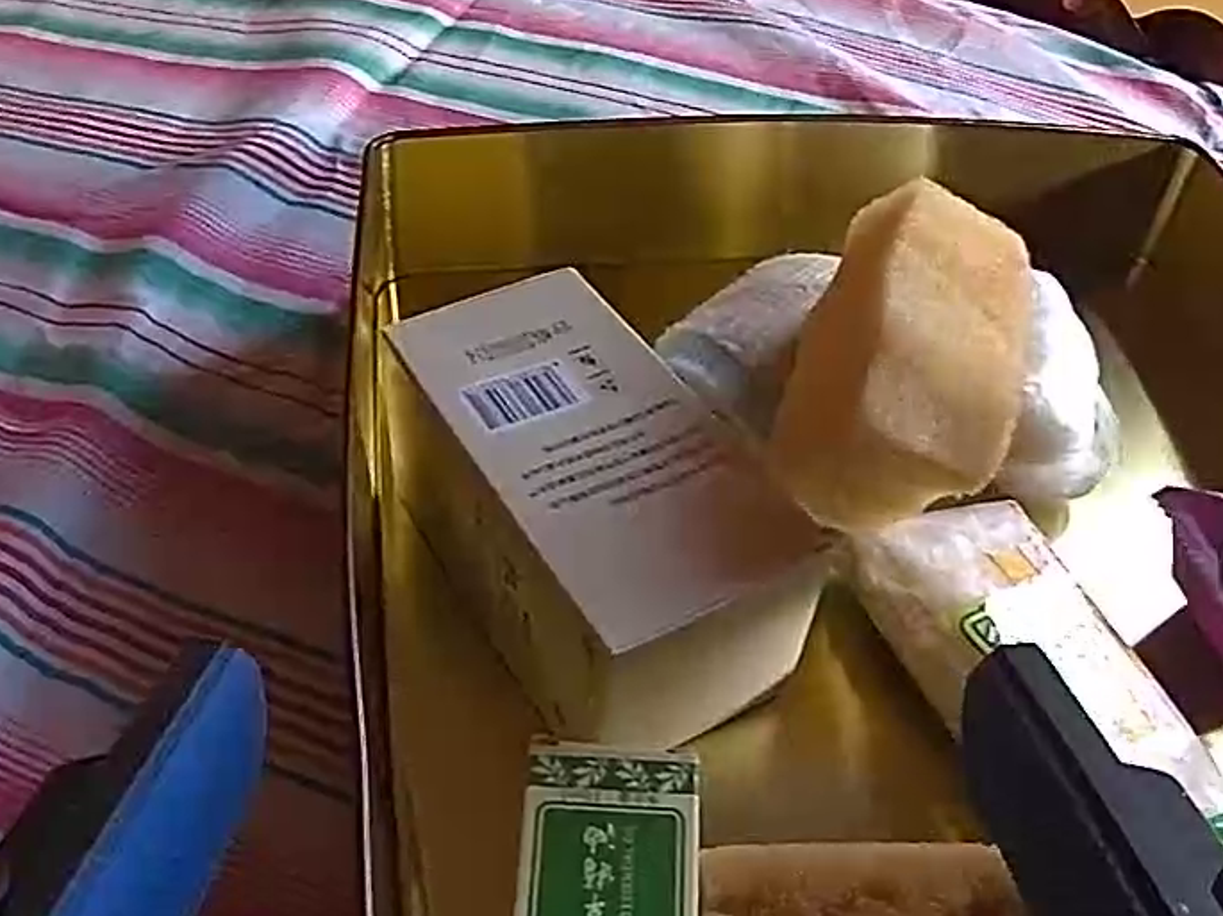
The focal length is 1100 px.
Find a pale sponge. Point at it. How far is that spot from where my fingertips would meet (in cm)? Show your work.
Where the fingertips would meet: pixel (607, 639), depth ~ 13.1 cm
Pale sponge: pixel (898, 406), depth ~ 19.3 cm
Forward = object depth - fingertip depth = 19.3 - 13.1 = 6.2 cm
Right of the fingertips ~ 5.3 cm
Down from the fingertips ~ -2.5 cm
Straight-line distance = sqrt(forward**2 + right**2 + down**2) = sqrt(6.2**2 + 5.3**2 + (-2.5)**2) = 8.5 cm
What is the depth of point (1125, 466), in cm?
29.5
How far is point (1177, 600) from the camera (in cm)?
26.1
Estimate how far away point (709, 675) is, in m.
0.205
